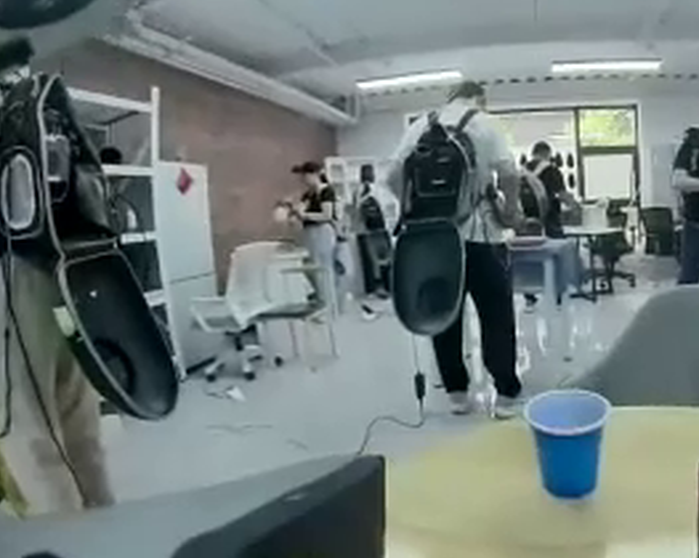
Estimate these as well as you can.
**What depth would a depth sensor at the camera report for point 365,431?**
about 2.14 m

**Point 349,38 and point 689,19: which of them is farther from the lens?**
point 349,38

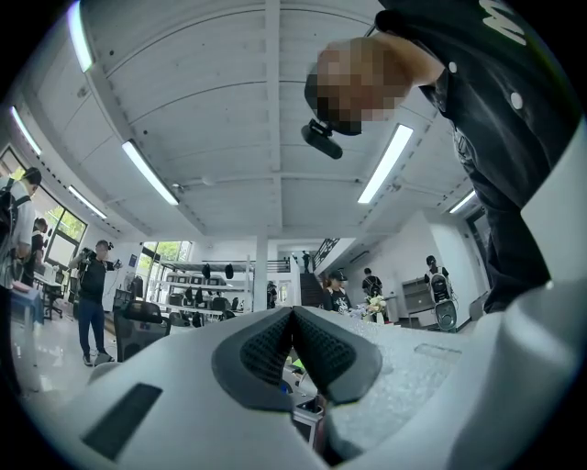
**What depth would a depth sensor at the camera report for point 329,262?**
about 5.68 m

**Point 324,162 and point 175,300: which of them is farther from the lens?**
point 175,300

